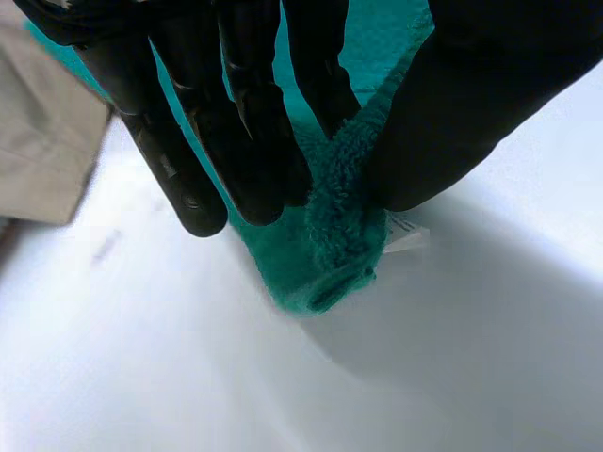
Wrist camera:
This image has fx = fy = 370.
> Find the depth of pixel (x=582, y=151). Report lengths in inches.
6.9 in
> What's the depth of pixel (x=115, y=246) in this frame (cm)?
24.3 cm
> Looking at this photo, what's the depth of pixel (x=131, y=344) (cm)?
21.6 cm
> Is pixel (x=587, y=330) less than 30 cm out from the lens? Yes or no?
yes
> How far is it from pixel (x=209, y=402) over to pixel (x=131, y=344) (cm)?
6.3 cm
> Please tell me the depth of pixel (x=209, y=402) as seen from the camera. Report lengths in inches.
7.5 in
